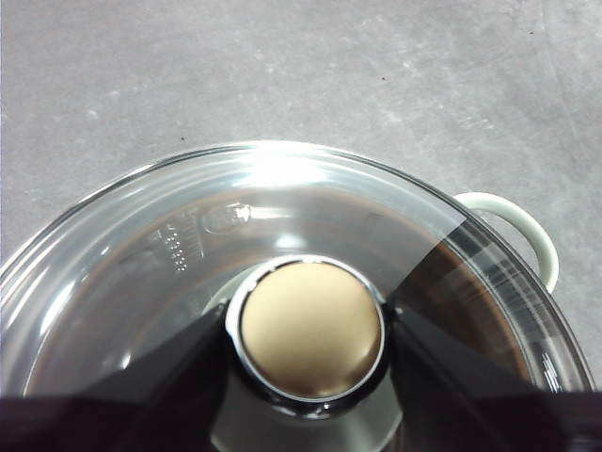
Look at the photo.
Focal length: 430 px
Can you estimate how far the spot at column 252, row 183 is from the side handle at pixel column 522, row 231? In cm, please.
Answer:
15.0 cm
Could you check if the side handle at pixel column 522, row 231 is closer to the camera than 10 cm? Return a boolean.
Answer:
False
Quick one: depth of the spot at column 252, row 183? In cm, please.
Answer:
21.2 cm
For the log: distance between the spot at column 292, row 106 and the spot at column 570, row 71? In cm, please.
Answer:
34.1 cm
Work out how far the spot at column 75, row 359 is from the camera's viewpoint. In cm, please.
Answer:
17.5 cm
